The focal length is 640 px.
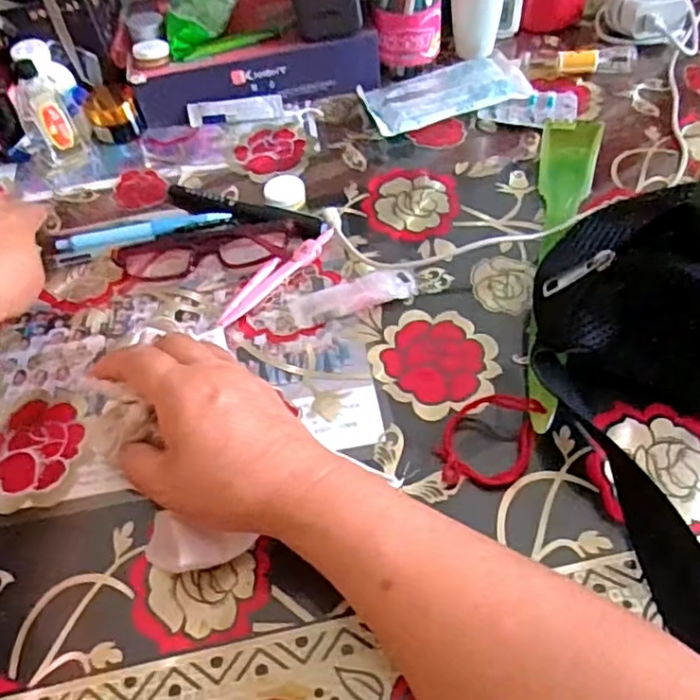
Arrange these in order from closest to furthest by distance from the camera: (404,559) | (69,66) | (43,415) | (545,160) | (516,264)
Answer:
(404,559) → (43,415) → (516,264) → (545,160) → (69,66)

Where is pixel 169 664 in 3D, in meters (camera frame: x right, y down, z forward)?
(-0.085, 0.148, 0.300)

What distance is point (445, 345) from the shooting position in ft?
1.298

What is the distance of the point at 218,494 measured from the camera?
0.930ft

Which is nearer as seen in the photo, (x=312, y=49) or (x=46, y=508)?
(x=46, y=508)

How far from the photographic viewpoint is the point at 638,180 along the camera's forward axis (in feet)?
1.548

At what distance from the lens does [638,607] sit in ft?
0.962

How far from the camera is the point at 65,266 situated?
1.533 feet

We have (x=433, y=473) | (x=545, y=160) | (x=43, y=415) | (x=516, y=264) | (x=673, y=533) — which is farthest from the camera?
(x=545, y=160)

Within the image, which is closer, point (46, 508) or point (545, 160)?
point (46, 508)

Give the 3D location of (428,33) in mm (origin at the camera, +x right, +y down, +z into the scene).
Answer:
(68, -272, 547)

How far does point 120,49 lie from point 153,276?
23.2cm

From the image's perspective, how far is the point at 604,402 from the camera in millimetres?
363

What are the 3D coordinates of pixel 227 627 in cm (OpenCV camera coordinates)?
(-5.9, 13.5, 30.8)

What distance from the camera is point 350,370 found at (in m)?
0.394

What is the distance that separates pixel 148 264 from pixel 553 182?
304mm

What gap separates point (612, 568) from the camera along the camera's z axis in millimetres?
309

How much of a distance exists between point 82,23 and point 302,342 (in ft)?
1.106

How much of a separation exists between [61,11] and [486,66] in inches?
13.83

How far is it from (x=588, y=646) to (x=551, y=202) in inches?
12.69

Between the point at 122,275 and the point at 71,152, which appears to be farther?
the point at 71,152

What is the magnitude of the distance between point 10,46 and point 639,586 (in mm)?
586

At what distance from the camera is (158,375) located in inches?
12.03
